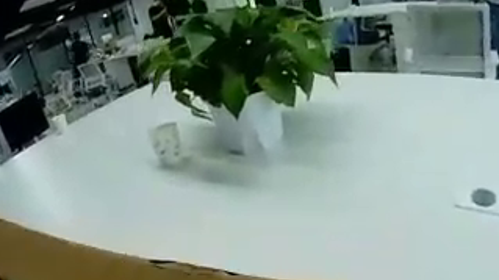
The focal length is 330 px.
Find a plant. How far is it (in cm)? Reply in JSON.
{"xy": [227, 55], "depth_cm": 56.8}
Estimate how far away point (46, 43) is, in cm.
535.0
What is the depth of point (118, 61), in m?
5.121
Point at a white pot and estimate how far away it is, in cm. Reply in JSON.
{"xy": [254, 133], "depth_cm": 66.6}
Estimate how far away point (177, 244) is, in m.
0.474
